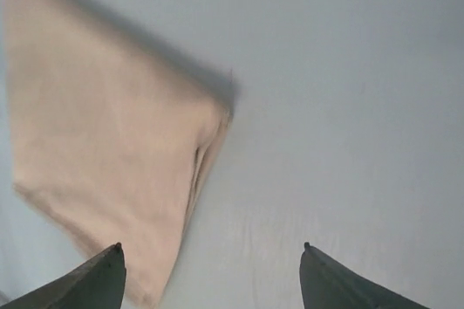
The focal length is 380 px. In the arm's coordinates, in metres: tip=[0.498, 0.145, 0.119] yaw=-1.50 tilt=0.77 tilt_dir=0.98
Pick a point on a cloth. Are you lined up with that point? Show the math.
Cloth: pixel (119, 125)
Going straight down, the gripper lands at: (319, 176)
Gap right in the picture ≈ -0.178 m
Gap up in the picture ≈ 0.006 m
Picture right, in the arm's axes = (cos(yaw), sin(yaw)) = (cos(-1.50), sin(-1.50)) = (0.071, -0.997)
Picture up, in the arm's axes = (-sin(yaw), cos(yaw)) = (0.997, 0.071)
Move = gap right × picture right + gap up × picture up = -0.178 × (0.071, -0.997) + 0.006 × (0.997, 0.071) = (-0.007, 0.178) m
Target = tip + move = (0.498, 0.145) + (-0.007, 0.178) = (0.491, 0.323) m
Length of the move = √((-0.007)² + 0.178²) = 0.178 m
Lined up (within 0.02 m)? 0.178 ≥ 0.02, so no
